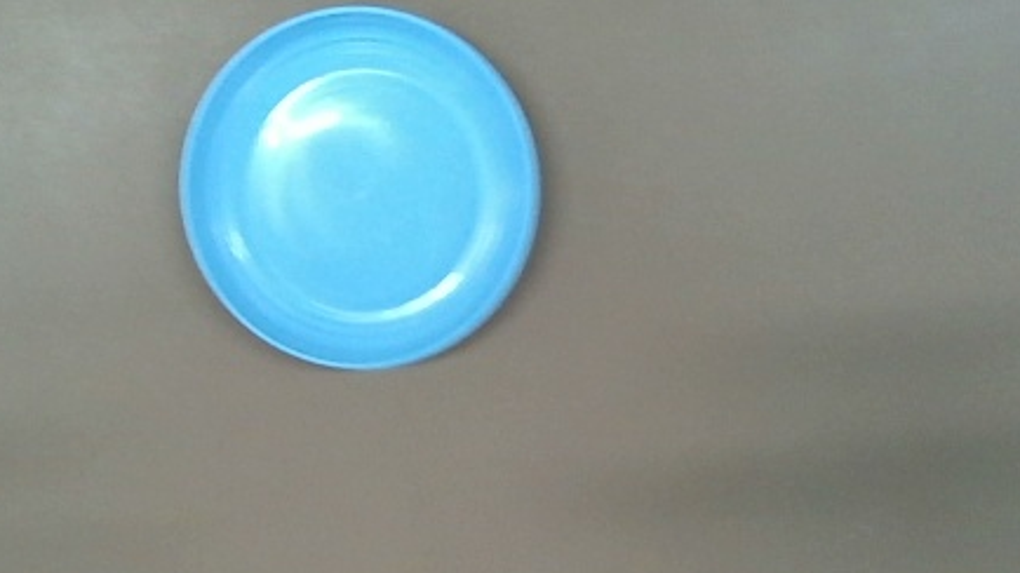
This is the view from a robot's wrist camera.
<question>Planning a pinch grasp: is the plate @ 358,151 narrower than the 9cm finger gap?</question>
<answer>nope</answer>
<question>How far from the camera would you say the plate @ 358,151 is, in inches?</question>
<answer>Looks like 21in.</answer>
